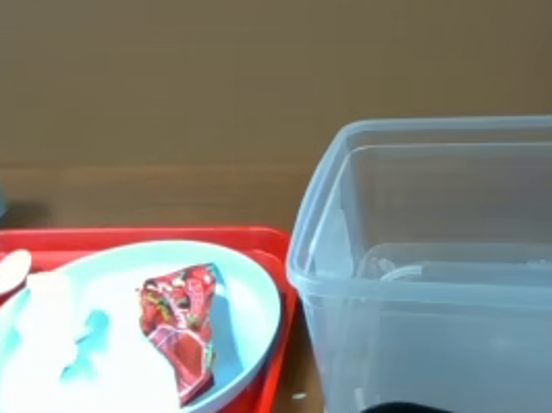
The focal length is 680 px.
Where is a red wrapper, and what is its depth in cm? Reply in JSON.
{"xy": [177, 295], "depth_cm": 44.1}
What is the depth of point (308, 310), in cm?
28.7
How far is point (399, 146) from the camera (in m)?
0.416
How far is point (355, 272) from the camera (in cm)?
42.3
